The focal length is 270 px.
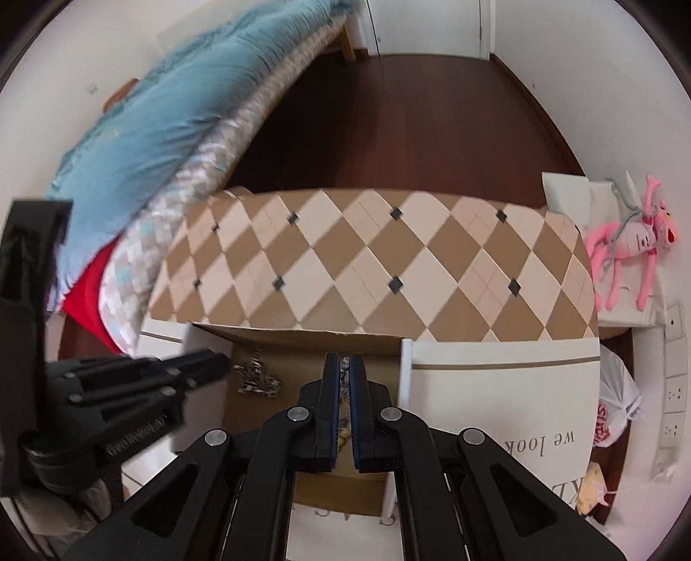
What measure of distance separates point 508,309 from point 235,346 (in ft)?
0.91

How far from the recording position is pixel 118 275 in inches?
12.65

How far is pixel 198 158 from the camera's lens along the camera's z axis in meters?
0.43

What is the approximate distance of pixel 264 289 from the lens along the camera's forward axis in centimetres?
28.2

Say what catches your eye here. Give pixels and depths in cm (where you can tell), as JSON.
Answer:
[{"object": "box", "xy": [406, 367], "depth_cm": 15.5}, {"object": "blue quilt", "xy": [173, 121], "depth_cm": 33.1}, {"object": "white lettered mat", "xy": [510, 410], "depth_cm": 18.6}, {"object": "pink toy", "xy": [635, 250]}, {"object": "thin silver chain", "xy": [344, 361]}]

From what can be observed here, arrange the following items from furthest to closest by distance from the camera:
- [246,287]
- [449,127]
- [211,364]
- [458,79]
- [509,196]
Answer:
[458,79], [449,127], [509,196], [246,287], [211,364]

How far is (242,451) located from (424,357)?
0.19 m

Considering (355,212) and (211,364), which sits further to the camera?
(355,212)

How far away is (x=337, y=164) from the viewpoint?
975 millimetres

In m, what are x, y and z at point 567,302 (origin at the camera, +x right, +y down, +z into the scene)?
(0.232, 0.009, 0.204)

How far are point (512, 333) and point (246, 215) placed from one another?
13.44 inches

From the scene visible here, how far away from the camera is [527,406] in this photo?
0.600ft

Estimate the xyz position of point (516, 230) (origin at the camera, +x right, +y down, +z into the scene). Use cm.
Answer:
(19.1, -7.0, 24.4)

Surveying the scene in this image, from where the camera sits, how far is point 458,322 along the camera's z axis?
0.743 ft

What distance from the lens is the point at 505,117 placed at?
928 mm

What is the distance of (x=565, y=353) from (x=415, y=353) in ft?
0.52

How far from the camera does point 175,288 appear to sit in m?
0.32

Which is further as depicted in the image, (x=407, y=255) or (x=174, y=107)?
(x=174, y=107)
